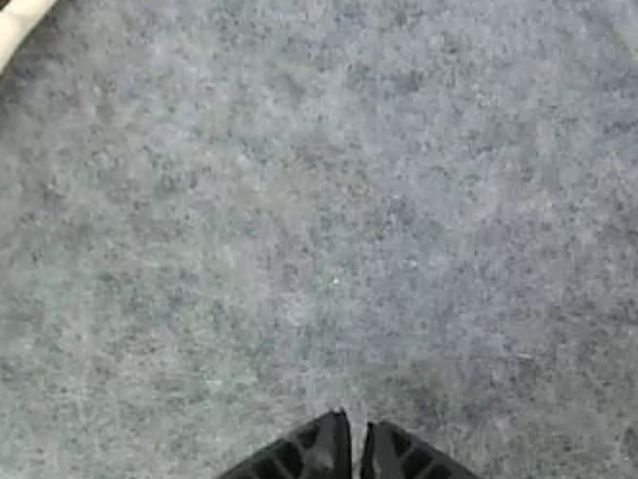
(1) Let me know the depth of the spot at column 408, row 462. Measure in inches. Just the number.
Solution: 4.8
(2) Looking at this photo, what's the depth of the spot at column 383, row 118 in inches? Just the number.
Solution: 6.8
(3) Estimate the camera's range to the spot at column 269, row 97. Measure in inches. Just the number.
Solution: 6.9
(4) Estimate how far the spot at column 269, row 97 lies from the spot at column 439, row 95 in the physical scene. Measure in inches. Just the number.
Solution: 1.3
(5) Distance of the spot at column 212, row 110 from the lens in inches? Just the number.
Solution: 6.9
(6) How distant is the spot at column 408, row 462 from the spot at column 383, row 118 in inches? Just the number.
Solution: 3.0
